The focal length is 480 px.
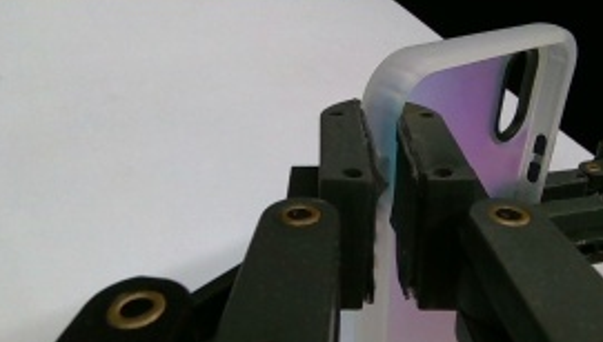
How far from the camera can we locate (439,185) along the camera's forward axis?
7.6 cm

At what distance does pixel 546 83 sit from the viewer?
15.7 cm

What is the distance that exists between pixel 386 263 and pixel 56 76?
0.957 ft

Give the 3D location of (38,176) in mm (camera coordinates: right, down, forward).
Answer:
(-138, 2, 269)

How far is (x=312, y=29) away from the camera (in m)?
0.49

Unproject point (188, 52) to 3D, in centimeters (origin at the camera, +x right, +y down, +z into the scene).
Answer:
(-9.0, -9.6, 39.4)

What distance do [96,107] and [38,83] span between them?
39 mm

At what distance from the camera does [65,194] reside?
0.874 feet

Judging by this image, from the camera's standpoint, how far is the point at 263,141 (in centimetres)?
34.7

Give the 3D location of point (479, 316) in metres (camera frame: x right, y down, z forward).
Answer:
(0.027, 0.022, 0.071)

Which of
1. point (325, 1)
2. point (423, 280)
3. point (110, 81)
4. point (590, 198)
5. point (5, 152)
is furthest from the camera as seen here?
point (325, 1)

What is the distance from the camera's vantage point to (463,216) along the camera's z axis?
77 millimetres

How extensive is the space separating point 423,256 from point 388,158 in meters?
0.03

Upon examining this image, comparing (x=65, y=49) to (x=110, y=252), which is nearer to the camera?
(x=110, y=252)

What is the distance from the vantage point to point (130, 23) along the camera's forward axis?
1.305 feet

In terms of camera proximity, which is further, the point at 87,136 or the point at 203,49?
the point at 203,49

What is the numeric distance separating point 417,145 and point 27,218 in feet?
0.74

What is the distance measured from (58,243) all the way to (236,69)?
8.02 inches

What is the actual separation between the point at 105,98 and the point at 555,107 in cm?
27.4

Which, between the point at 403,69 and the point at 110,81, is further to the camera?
the point at 110,81

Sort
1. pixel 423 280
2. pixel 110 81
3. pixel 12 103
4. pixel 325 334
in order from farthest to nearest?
1. pixel 110 81
2. pixel 12 103
3. pixel 423 280
4. pixel 325 334

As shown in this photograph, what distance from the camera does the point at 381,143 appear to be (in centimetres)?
10.2

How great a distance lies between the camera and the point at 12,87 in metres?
0.31
